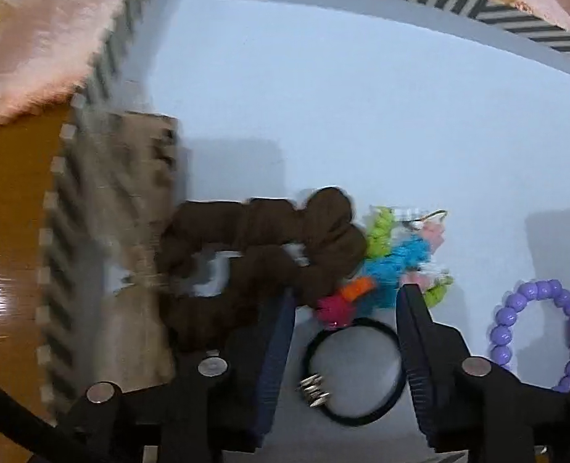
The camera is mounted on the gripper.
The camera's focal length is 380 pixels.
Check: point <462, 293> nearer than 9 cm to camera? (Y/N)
N
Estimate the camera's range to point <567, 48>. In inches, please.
6.9 in
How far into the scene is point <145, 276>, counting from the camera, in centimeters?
11.6 cm
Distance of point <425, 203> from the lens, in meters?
0.163 m
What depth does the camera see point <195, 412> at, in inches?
2.8 in
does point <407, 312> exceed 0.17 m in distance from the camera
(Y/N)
N
